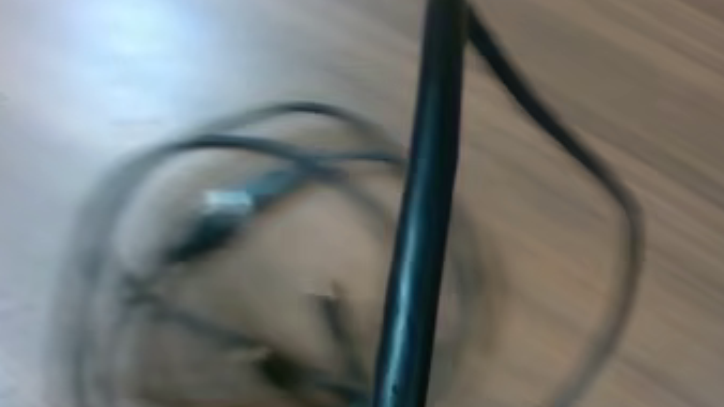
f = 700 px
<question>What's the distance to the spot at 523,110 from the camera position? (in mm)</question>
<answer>Roughly 400 millimetres</answer>
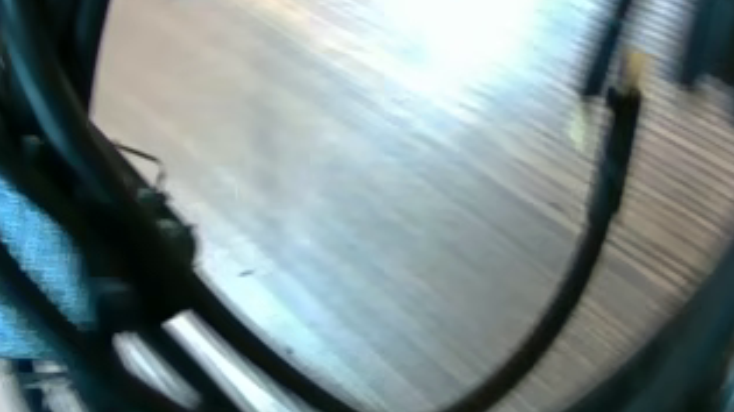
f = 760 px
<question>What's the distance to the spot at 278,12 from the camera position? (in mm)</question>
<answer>Roughly 327 millimetres</answer>
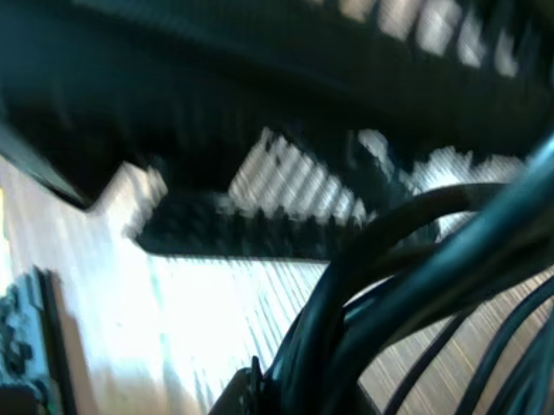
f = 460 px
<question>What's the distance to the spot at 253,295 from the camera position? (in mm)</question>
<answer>Roughly 356 millimetres</answer>
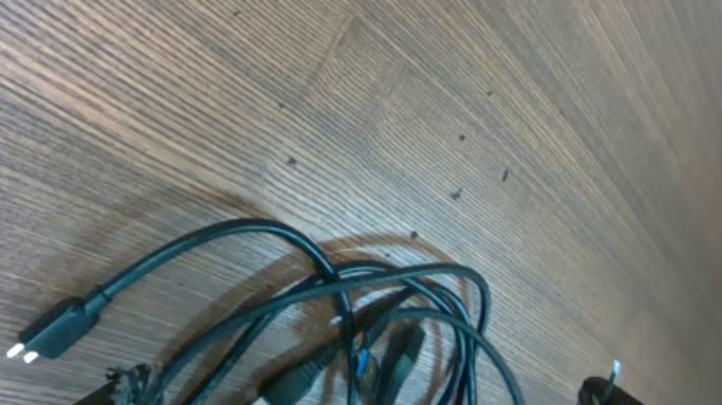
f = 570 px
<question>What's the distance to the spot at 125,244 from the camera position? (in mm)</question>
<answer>Roughly 209 millimetres</answer>
